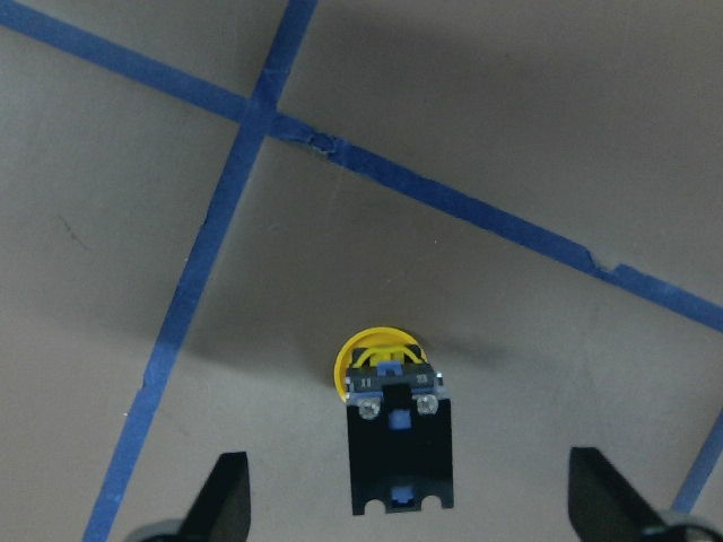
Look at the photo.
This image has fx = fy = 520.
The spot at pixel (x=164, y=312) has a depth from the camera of 8.4 inches.
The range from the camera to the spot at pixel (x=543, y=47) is 8.2 inches.
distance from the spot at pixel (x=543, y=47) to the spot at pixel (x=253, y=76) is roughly 4.5 inches
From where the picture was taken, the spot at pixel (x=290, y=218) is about 8.3 inches away.
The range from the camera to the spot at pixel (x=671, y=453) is 9.2 inches.
